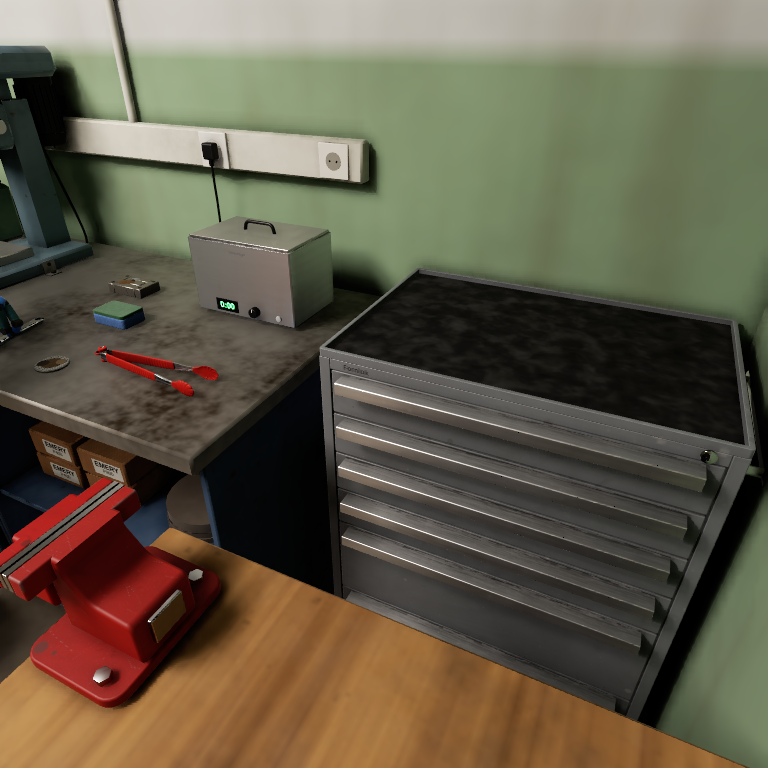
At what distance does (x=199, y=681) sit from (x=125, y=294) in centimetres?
111.0

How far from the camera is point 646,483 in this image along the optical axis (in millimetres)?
849

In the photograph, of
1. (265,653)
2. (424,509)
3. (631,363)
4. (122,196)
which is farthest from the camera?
(122,196)

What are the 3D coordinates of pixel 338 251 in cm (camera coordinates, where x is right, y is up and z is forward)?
(-11.6, 33.9, 144.3)

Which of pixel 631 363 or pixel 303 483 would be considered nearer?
pixel 631 363

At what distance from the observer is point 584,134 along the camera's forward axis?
3.548 feet

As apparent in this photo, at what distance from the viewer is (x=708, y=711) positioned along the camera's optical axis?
822mm

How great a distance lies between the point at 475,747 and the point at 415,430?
53.9 centimetres

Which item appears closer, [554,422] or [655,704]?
[554,422]

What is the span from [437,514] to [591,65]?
0.871 meters

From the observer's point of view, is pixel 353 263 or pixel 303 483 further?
pixel 353 263

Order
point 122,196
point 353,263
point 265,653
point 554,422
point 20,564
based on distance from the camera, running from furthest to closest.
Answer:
1. point 122,196
2. point 353,263
3. point 554,422
4. point 265,653
5. point 20,564

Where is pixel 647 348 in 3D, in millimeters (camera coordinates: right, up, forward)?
(479, 64, 1026)

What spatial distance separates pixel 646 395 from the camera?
35.02 inches

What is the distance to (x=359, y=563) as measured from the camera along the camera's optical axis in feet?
4.091

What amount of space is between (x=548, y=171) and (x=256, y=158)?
0.693 metres

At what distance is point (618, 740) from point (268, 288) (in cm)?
100.2

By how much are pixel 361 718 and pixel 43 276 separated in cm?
148.6

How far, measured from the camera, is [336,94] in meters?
1.253

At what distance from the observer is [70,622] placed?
0.615 meters

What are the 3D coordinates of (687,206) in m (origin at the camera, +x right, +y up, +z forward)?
(0.572, 0.335, 1.064)

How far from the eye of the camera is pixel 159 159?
1501 mm

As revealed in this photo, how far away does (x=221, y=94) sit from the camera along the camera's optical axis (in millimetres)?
1375
